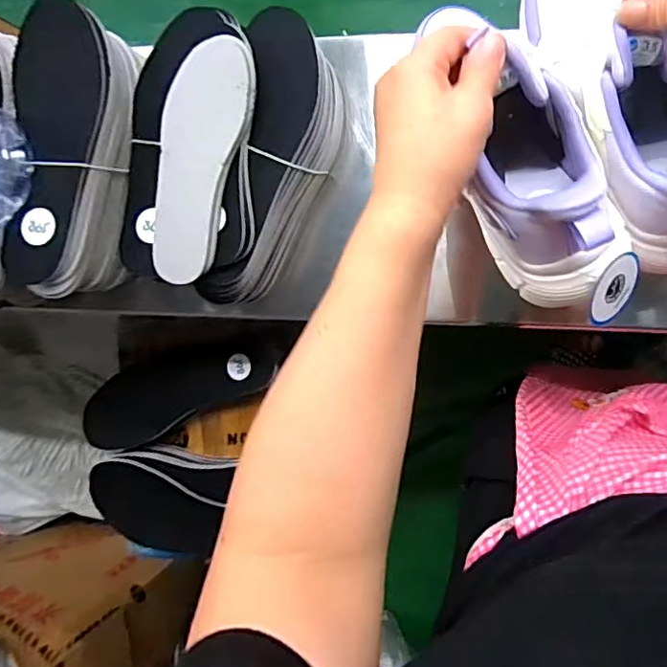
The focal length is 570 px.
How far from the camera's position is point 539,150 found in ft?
1.108

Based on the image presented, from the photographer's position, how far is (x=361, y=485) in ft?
0.894

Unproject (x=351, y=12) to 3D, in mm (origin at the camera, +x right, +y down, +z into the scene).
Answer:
(18, -286, 476)

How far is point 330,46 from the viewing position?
0.449 metres

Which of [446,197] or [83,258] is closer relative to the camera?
[446,197]

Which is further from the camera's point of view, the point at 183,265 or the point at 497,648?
the point at 183,265

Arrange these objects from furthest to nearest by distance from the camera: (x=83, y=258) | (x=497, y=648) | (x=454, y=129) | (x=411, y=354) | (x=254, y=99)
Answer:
(x=83, y=258) → (x=254, y=99) → (x=411, y=354) → (x=454, y=129) → (x=497, y=648)

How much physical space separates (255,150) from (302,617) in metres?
0.312

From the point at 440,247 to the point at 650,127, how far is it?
266 mm

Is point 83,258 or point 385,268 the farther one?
point 83,258

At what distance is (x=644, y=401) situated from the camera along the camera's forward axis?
16.85 inches

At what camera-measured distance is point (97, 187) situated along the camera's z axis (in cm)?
46.2

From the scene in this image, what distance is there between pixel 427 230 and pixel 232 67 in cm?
22.9

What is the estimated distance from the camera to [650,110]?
1.078 feet

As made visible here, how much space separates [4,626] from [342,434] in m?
0.961

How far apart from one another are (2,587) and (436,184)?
1160 mm

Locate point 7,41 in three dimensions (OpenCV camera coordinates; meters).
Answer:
(-0.244, -0.229, 0.466)

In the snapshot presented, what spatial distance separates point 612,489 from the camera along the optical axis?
346 millimetres

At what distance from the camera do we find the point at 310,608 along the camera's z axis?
25.2 centimetres

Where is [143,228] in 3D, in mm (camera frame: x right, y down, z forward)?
(-141, -86, 470)

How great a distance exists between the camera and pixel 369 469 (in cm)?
27.4

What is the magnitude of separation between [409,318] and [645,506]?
0.167m

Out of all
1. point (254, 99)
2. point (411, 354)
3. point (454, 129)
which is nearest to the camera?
point (454, 129)
